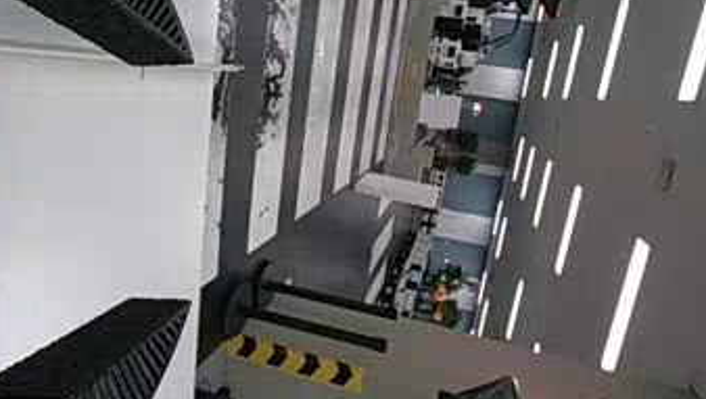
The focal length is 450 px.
The z-distance from the camera to point [293, 205] is 3.23 m.
The z-distance from the camera to point [243, 186] is 2.41 m.
The z-distance from the camera to point [554, 59] is 9.35 m.
The z-distance from the camera to point [514, 241] is 10.23 m.
